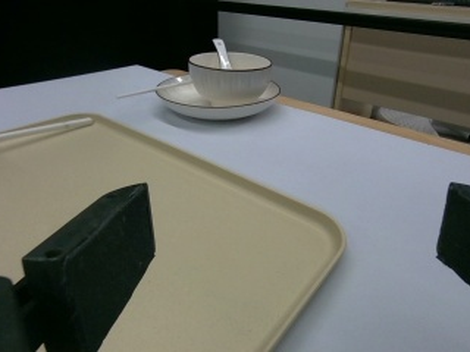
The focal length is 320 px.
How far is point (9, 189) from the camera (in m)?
0.276
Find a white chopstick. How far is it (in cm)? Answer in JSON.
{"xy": [75, 123], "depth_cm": 38.4}
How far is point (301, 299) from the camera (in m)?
0.182
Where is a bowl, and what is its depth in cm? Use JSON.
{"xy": [235, 85], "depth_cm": 40.5}
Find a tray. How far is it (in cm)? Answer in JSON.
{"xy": [250, 247], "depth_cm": 23.0}
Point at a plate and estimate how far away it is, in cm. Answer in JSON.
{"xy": [237, 112], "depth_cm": 40.7}
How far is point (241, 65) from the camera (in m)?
0.479
